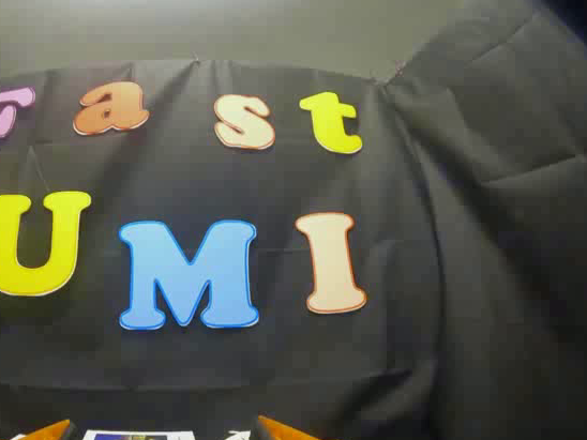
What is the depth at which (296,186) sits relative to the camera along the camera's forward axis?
106.3 centimetres

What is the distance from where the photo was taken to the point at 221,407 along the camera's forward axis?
2.588 ft

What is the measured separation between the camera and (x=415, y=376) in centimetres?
89.4

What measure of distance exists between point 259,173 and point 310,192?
16.1cm

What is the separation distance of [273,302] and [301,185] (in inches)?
15.94

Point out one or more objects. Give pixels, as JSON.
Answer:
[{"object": "pale ceiling", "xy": [327, 6]}]

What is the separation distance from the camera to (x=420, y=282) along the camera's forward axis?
1015 millimetres

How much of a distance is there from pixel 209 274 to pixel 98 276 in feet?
0.979

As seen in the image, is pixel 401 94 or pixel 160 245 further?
pixel 401 94

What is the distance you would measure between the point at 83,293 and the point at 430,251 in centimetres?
103.0

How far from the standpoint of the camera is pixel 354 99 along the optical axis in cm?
129.8

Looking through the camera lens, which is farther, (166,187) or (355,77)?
(355,77)

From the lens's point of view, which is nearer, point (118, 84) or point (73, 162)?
point (73, 162)

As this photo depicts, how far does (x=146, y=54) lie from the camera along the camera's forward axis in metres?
1.859

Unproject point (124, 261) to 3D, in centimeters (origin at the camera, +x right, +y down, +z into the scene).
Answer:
(-43.6, 11.8, 83.2)

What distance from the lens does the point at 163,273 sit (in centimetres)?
85.6

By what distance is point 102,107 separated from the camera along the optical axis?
0.970 m

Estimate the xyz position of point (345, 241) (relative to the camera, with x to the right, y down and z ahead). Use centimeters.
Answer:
(15.4, 6.5, 103.0)
